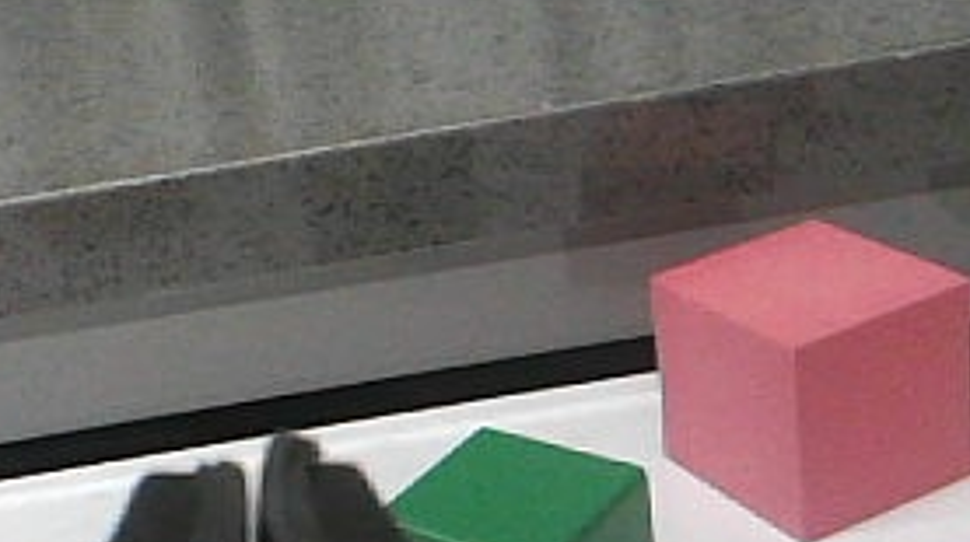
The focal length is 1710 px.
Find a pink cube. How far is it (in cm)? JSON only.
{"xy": [817, 347], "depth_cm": 44.6}
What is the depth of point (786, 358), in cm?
44.7
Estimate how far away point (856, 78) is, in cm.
52.6
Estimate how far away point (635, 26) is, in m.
0.598
